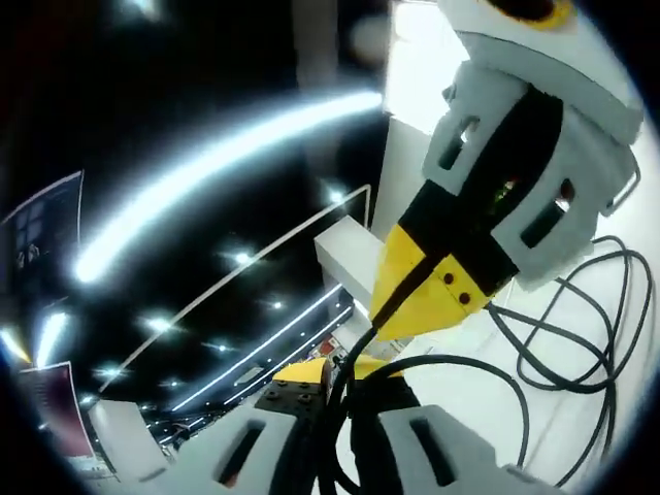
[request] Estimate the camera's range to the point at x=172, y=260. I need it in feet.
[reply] 6.7
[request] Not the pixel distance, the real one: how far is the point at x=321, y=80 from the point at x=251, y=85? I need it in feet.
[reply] 2.6
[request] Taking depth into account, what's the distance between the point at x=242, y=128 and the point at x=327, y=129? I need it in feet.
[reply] 3.5
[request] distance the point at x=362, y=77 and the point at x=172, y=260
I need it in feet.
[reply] 10.5
